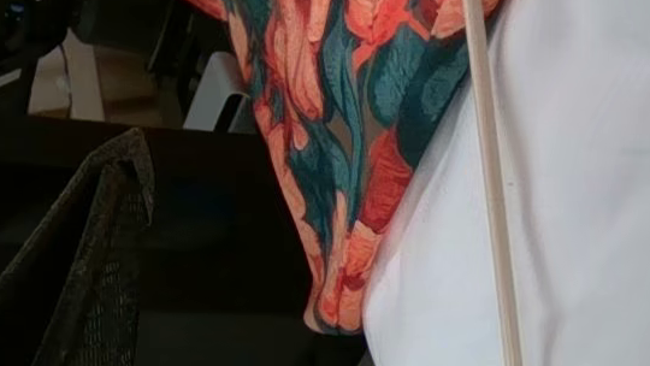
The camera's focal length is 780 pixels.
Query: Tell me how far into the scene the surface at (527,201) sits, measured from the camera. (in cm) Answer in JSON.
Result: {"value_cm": 16.9}
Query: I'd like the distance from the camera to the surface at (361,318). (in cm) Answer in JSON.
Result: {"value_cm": 29.5}
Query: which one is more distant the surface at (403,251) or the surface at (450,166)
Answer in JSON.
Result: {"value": "surface at (403,251)"}
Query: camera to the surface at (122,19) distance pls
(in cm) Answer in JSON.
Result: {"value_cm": 70.0}
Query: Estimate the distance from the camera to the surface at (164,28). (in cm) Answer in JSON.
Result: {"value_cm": 72.0}
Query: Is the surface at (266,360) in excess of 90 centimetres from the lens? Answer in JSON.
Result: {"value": false}
